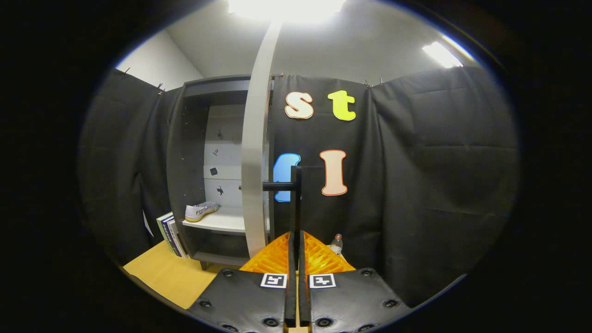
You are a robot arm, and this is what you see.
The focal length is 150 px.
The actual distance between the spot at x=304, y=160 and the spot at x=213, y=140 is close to 0.494 meters.
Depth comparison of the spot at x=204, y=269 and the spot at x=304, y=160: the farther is the spot at x=304, y=160.
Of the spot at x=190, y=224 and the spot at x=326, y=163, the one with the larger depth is the spot at x=326, y=163.
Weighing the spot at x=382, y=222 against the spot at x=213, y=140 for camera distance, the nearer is the spot at x=213, y=140.
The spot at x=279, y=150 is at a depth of 0.776 meters.
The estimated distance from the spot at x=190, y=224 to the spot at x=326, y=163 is 0.731 meters.
